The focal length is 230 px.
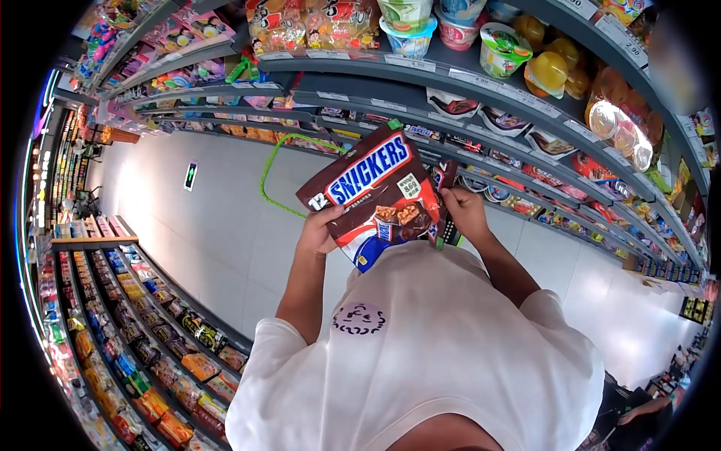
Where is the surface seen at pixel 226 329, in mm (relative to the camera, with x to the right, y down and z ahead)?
(-1206, 886, 1493)

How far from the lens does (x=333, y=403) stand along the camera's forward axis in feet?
0.548

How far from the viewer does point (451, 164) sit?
0.443 m

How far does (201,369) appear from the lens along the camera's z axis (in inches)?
38.61

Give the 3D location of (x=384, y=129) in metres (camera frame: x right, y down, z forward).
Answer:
(0.023, -0.165, 0.387)

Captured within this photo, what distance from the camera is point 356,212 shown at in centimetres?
38.8

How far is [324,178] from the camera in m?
0.375

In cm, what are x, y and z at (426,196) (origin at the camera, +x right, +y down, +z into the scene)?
(9.4, -4.4, 39.0)

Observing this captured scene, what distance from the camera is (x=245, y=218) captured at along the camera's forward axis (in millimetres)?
1469

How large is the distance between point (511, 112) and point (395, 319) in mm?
522

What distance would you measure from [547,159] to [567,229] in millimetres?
907

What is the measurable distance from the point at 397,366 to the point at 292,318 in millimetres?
260

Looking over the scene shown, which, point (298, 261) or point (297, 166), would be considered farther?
point (297, 166)

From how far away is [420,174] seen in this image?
1.284 feet

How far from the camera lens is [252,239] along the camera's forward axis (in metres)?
1.463

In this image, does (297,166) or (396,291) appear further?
(297,166)

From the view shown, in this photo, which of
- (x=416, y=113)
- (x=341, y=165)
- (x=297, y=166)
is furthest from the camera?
(x=297, y=166)

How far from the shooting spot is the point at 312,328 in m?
0.395

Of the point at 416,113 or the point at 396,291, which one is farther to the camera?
the point at 416,113

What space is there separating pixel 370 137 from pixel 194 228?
1.955 metres

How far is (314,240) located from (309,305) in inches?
4.92

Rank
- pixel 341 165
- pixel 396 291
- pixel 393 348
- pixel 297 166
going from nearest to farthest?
pixel 393 348, pixel 396 291, pixel 341 165, pixel 297 166

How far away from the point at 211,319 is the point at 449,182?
6.753 feet
